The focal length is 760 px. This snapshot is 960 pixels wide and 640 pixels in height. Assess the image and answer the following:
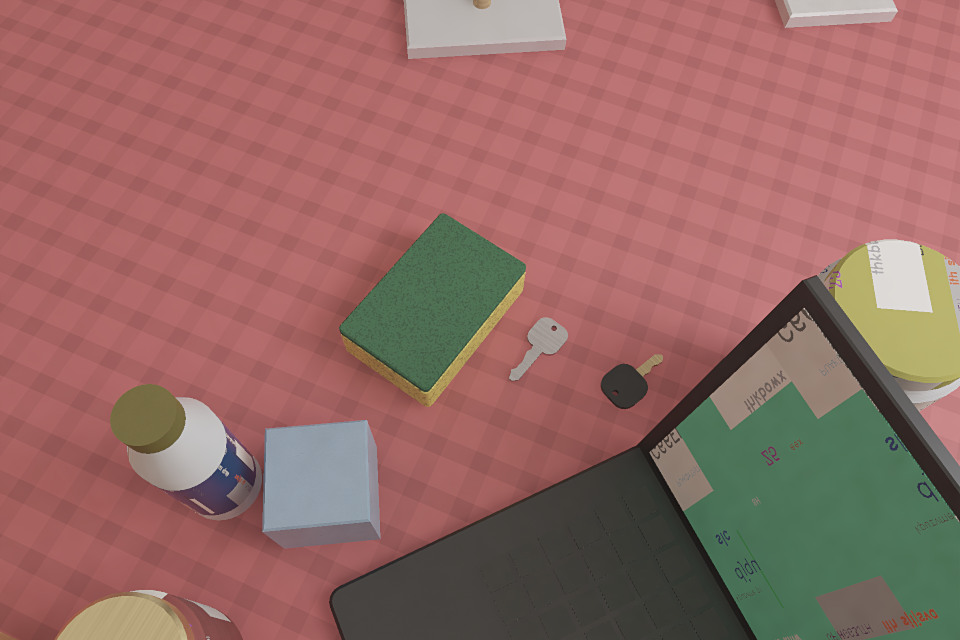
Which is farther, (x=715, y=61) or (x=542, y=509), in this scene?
(x=715, y=61)

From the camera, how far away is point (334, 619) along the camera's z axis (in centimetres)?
42.7

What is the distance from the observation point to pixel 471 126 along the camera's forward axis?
593 millimetres

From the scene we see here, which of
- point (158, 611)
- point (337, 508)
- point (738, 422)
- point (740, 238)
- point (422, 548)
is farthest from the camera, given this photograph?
point (740, 238)

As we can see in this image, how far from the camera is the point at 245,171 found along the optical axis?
570 mm

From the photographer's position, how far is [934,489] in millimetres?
282

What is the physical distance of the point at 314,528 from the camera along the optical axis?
1.336 ft

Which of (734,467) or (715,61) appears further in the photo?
(715,61)

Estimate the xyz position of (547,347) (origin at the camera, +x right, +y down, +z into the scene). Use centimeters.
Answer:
(4.5, 1.8, 50.9)

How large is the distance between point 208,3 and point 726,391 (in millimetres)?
537

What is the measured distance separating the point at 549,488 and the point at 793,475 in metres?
0.15

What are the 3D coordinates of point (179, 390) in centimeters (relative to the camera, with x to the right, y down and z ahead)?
(-19.6, 4.6, 49.4)

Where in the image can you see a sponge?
[433, 308]

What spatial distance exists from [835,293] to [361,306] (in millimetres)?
274

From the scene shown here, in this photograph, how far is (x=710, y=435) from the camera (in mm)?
399

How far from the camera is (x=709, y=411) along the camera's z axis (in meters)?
0.39

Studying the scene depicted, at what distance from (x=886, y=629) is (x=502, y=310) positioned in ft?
0.92

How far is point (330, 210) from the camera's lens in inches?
21.91
